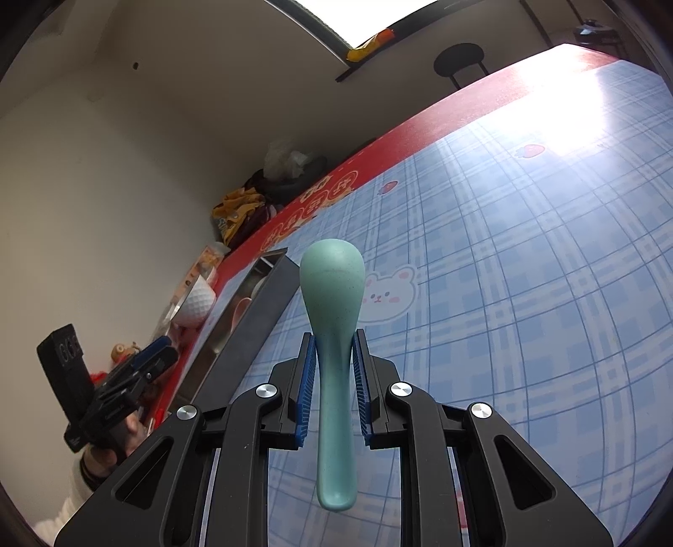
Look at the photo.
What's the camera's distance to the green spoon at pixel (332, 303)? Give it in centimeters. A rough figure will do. 12
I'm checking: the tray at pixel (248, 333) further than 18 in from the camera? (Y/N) N
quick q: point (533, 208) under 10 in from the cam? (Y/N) Y
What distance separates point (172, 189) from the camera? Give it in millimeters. 1010
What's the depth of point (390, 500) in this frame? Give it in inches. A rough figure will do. 4
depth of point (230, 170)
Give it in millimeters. 1312
